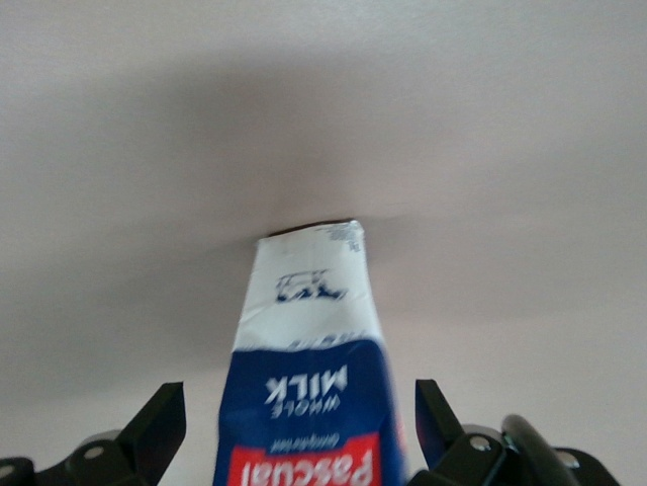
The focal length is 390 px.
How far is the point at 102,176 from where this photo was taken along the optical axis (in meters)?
0.258

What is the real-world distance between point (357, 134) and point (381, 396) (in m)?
0.163

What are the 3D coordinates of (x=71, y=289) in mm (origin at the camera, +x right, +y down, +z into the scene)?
(-196, 34, 298)

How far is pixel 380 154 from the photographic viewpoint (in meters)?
0.256

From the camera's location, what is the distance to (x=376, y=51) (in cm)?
22.8

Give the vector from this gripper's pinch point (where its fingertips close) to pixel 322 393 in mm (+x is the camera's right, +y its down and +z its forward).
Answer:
(10, -2, -13)

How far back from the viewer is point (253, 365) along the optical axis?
0.165 m

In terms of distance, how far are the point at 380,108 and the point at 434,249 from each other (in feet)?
0.361

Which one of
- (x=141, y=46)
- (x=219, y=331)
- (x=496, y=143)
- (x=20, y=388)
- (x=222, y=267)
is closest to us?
(x=141, y=46)

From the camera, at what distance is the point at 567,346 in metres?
0.337

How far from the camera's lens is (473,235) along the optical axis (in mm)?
285

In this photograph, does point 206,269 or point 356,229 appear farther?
point 206,269

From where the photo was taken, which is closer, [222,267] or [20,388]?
[222,267]

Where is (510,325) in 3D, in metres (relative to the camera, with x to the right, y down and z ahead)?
(0.154, 0.067, 0.325)

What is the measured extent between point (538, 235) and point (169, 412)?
0.268 m

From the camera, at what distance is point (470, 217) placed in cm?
27.8

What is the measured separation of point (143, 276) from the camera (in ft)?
0.966

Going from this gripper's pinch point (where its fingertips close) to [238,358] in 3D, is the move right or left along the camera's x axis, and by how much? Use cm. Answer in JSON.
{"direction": "left", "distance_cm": 2.7}

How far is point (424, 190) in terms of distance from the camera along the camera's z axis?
269 mm

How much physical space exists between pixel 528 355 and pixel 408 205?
18.6 cm

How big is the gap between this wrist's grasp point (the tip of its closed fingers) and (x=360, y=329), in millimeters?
36

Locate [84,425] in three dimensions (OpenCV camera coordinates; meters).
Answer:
(-0.229, 0.172, 0.367)

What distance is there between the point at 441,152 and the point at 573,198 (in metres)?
0.105

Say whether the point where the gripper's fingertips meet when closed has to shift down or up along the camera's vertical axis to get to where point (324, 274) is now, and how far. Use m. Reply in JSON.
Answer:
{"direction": "up", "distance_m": 0.043}

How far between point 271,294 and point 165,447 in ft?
0.298

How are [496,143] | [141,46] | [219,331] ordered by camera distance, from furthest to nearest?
[219,331], [496,143], [141,46]

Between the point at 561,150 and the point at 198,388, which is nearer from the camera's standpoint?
the point at 561,150
